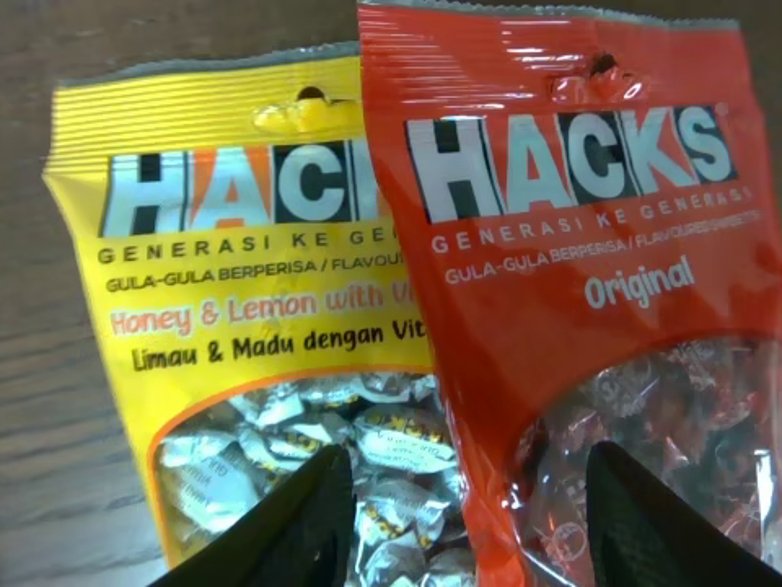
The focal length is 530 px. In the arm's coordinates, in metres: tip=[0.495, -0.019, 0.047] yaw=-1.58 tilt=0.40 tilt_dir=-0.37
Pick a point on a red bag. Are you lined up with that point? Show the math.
Red bag: at (567, 124)
Going straight down, the gripper lands at: (454, 463)
Offset right in the picture ≈ 0.027 m
Offset up in the picture ≈ 0.071 m
Picture right, in the arm's axes = (cos(yaw), sin(yaw)) = (cos(-1.58), sin(-1.58)) = (-0.009, -1.000)
Picture up, in the arm's axes = (-sin(yaw), cos(yaw)) = (1.000, -0.009)
Move = offset right × picture right + offset up × picture up = 0.027 × (-0.009, -1.000) + 0.071 × (1.000, -0.009) = (0.071, -0.028) m
Goal = tip + move = (0.495, -0.019) + (0.071, -0.028) = (0.566, -0.047) m
Length of the move = √(0.071² + (-0.028)²) = 0.076 m
Lined up (within 0.02 m)? 0.076 ≥ 0.02, so no
